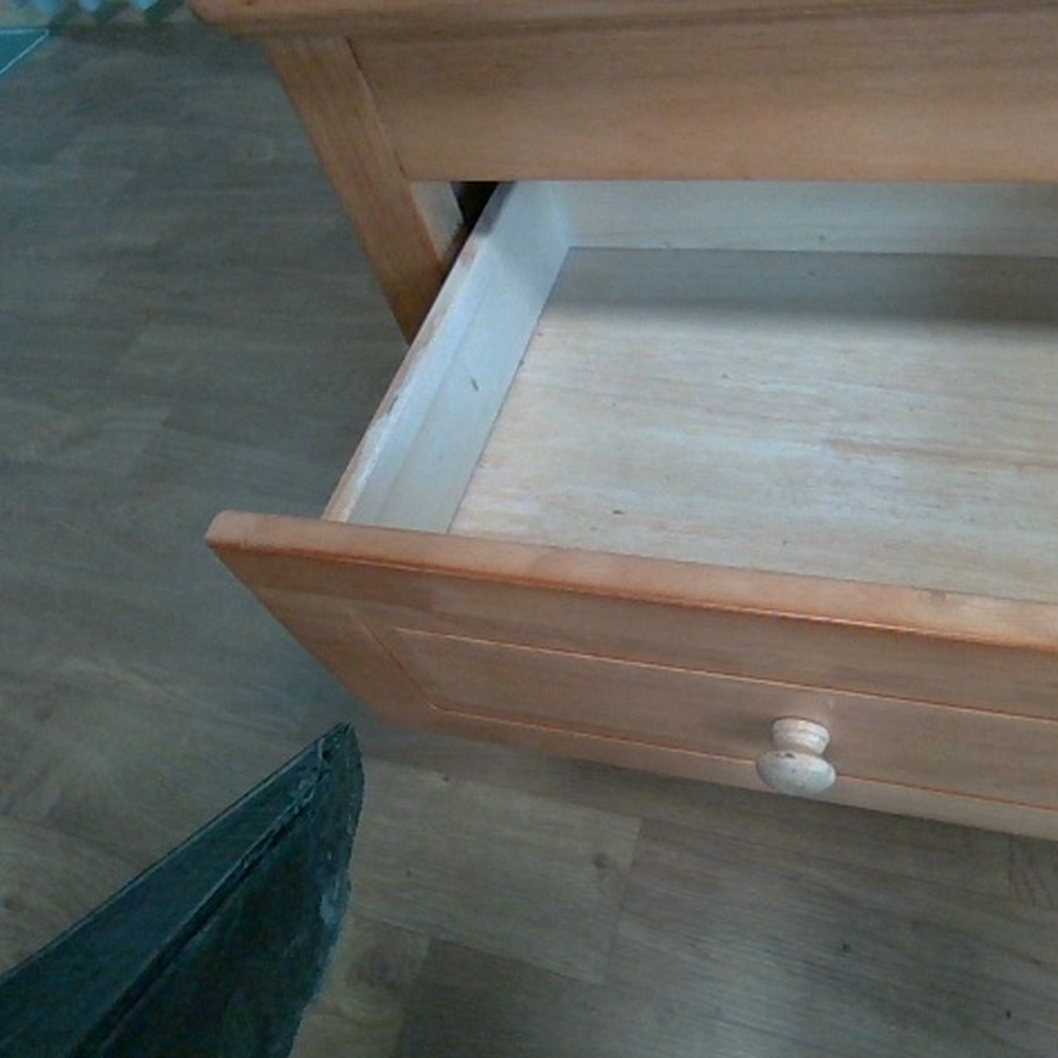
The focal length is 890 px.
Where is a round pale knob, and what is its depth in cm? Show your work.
Location: (792, 770)
Edges: (796, 719), (796, 795)
Apparent size = 795 - 719 = 76 px
True size ≈ 2.3 cm
Depth = focal length * true size / apparent size = 890 * 2.3 / 76 = 26.9 cm
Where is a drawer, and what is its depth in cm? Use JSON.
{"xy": [960, 479], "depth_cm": 37.2}
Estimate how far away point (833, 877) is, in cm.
58.4
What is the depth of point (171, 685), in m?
0.75
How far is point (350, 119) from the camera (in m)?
0.36
